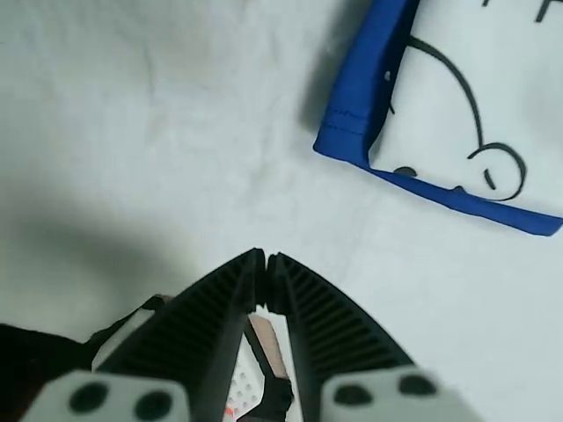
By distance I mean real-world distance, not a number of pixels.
<question>Let me check the distance from the spot at pixel column 447, row 309 to the spot at pixel column 323, row 267.</question>
<answer>~8.0 cm.</answer>
<question>Let me check the distance from the spot at pixel column 292, row 213 to the spot at pixel column 325, row 306.</question>
<answer>~11.0 cm.</answer>
<question>Let me check the distance from the spot at pixel column 117, row 335 to the spot at pixel column 548, row 151.</question>
<answer>~24.6 cm.</answer>
